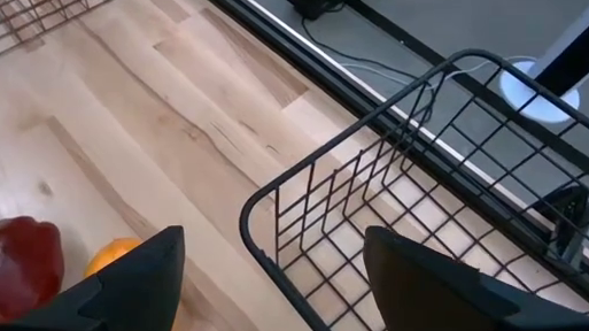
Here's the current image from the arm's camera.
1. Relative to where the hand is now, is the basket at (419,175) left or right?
Confirmed: right.
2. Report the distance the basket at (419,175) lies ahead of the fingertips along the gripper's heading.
About 23.4 centimetres.
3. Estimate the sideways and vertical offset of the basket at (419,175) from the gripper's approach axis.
Shift 15.0 centimetres to the right and 6.1 centimetres down.
